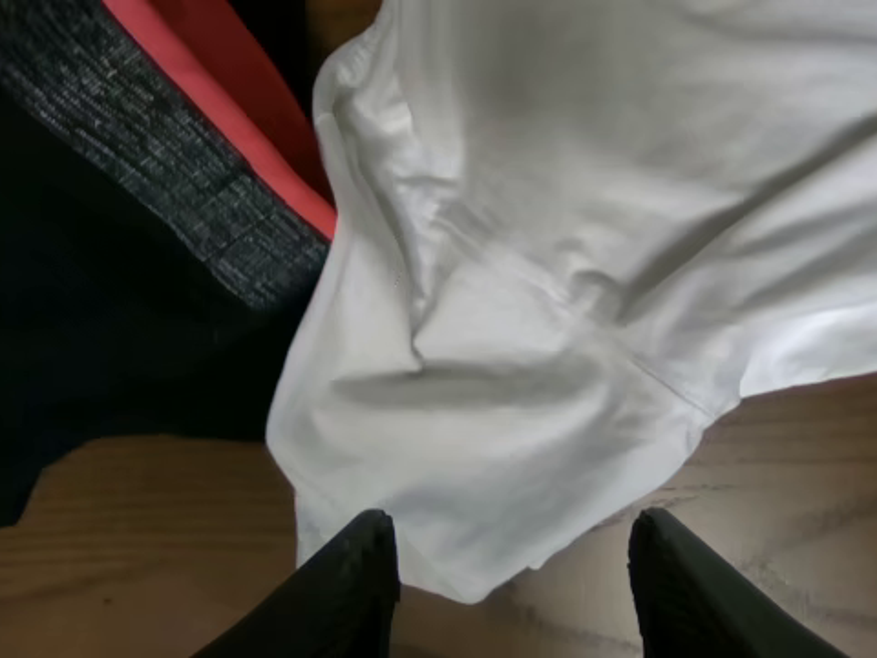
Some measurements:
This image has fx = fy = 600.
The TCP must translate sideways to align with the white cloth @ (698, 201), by 0.07 m right.
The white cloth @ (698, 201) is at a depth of 0.22 m.
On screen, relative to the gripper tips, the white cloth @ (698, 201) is higher.
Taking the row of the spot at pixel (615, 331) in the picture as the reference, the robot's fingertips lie below it.
